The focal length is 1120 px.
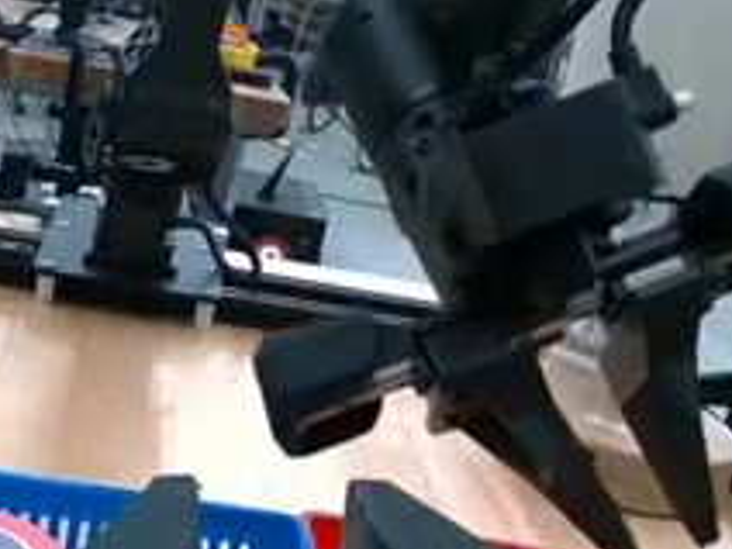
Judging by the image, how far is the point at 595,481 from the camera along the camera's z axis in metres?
0.360

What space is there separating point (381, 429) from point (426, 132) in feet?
1.011

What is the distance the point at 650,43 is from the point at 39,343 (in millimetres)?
365

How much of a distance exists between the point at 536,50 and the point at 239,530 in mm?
186

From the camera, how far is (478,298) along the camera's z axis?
0.359 m

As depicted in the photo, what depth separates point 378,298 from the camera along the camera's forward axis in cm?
83.8

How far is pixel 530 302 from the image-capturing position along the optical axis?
1.181 ft

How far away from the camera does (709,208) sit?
0.377 meters

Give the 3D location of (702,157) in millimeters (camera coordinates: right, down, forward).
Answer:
(157, -55, 576)

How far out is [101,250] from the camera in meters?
0.743

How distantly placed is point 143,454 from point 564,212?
0.930 ft

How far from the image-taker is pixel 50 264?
0.716 m

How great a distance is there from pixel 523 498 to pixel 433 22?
30.6 cm

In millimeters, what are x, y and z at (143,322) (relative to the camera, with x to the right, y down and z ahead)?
(-146, 31, 720)

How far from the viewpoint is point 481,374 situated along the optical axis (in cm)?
35.0

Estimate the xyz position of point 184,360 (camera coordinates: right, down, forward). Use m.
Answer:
(-0.111, 0.053, 0.675)

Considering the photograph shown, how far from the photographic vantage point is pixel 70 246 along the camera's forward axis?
747 millimetres
